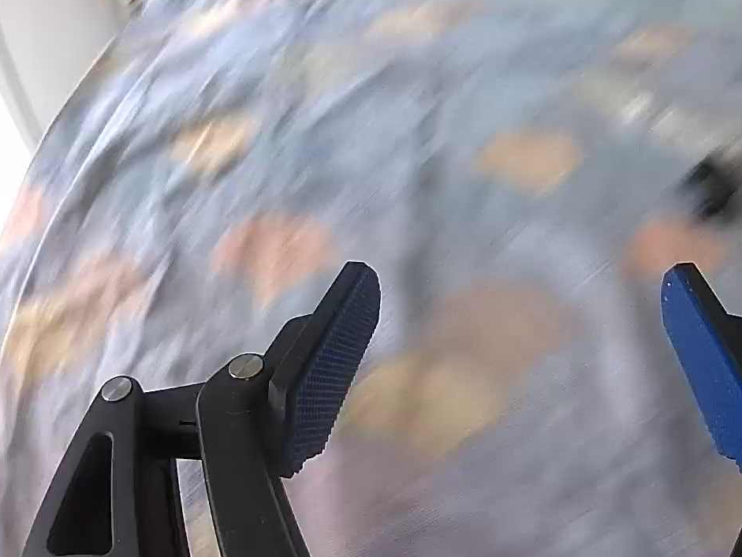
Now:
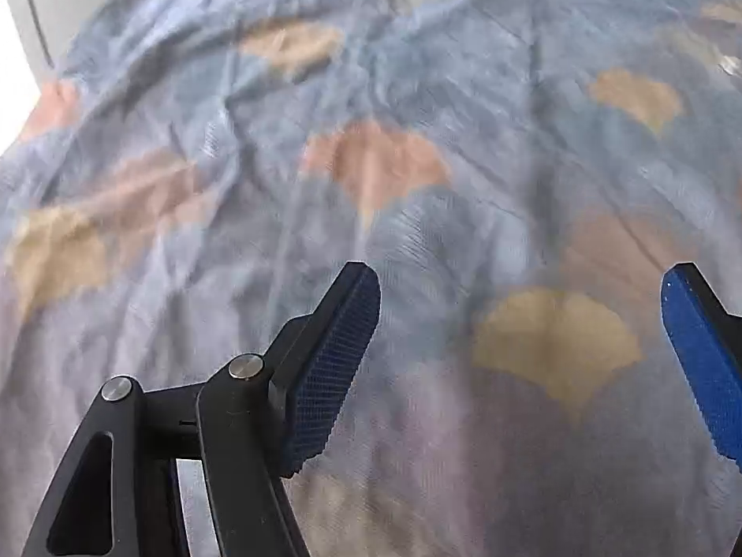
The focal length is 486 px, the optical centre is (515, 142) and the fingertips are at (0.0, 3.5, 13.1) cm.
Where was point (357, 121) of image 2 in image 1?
[261, 214]
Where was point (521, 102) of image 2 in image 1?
[408, 181]
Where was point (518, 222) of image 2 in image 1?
[389, 302]
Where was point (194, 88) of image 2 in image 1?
[134, 191]
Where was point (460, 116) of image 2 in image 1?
[350, 200]
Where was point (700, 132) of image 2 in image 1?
[590, 188]
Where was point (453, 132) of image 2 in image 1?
[342, 217]
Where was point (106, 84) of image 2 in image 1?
[66, 192]
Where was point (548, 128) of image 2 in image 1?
[430, 205]
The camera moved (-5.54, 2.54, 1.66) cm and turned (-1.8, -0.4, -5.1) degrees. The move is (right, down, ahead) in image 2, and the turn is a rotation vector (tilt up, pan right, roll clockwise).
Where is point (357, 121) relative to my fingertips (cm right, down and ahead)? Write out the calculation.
Match in image 1: (261, 214)
Lens distortion: too large to triangulate
Estimated depth ≈ 18.3 cm
Right of the camera ≈ -6.2 cm
Down from the camera ≈ -0.8 cm
From the fingertips = (right, down, depth) − fingertips = (-6.2, -0.8, 18.3) − (0.0, 3.5, 13.1) = (-6.2, -4.3, 5.2) cm
If I closed now, would that point be between the fingertips? no
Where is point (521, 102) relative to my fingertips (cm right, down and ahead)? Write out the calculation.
Match in image 1: (408, 181)
Lens distortion: small
Without the rotation = (408, 181) rotated by (1.8, 0.4, 5.1) degrees = (409, 156)
Shift in x = 409 − 521 = -112 px
Pixels from centre = 409 − 515 = -106 px
Depth = (focal length × move right − pixels from centre × move ahead) / shift = (486 × (-5.54) − (-106) × 1.66) / (-112) = (-2692.44 − (-175.96)) / (-112) = -2516.48 / (-112) = 22.5 cm
Right of the camera = (x − centre x) × depth / focal length = (521 − 515) × 22.5 / 486 = 0.3 cm
Down from the camera = (y − centre y) × depth / focal length = (102 − 142) × 22.5 / 486 = -1.9 cm
From the fingertips = (right, down, depth) − fingertips = (0.3, -1.9, 22.5) − (0.0, 3.5, 13.1) = (0.3, -5.4, 9.4) cm
If I closed now, would that point be between the fingertips? no
